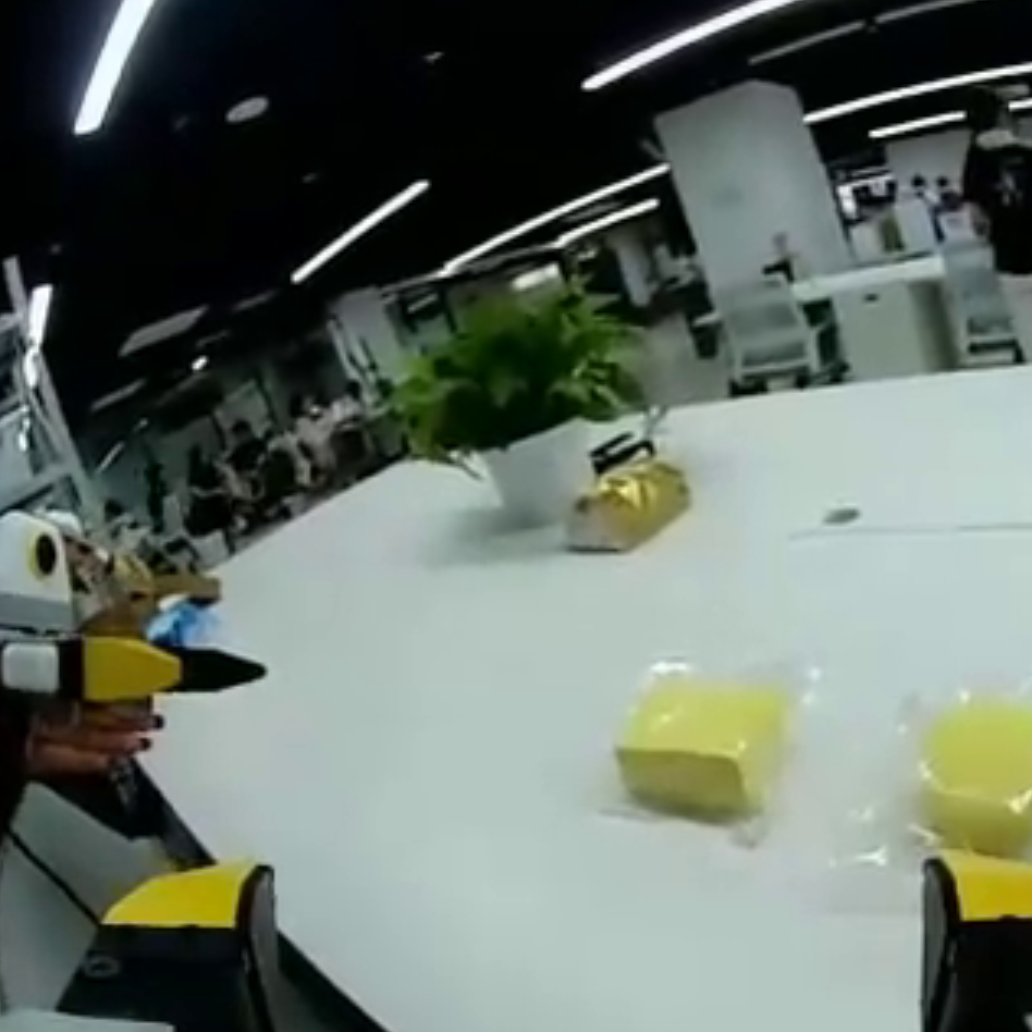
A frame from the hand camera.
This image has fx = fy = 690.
> Pushing the round block at (987, 769) over toward the square block at (700, 749): left or right, camera view?
left
> Seen from the camera, is the motion left or right when the hand shifts sideways from where the square block at (700, 749) is to where the round block at (987, 769) is?
right
